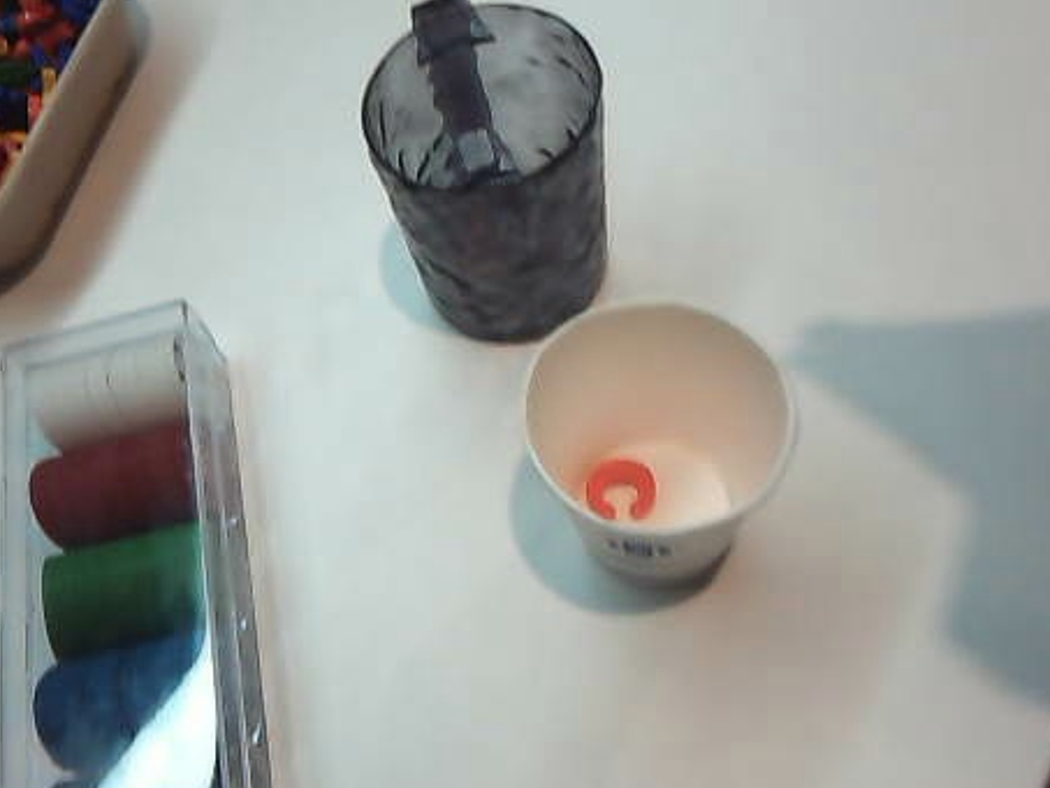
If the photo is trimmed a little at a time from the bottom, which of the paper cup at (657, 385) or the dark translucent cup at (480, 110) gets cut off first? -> the paper cup
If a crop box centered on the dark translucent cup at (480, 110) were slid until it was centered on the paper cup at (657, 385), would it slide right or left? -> right
